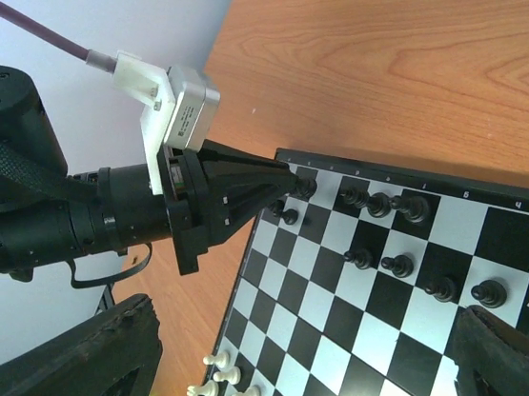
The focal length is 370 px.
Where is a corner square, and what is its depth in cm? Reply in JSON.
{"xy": [509, 237], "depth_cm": 21.4}
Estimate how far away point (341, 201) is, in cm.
31.6
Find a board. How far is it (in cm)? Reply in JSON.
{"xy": [337, 340], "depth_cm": 28.3}
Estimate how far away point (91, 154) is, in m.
0.654
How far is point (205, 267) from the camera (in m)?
0.482
